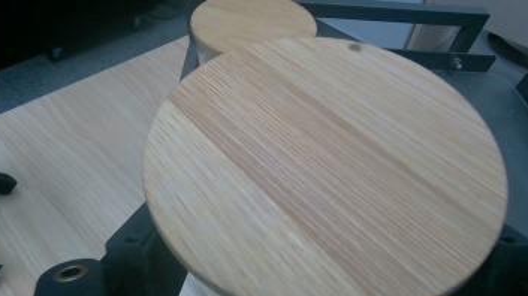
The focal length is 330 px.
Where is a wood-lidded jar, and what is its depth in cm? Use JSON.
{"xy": [323, 175], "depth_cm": 6.5}
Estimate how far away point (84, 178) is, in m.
0.32
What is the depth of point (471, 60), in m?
0.27
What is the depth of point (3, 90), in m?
1.21
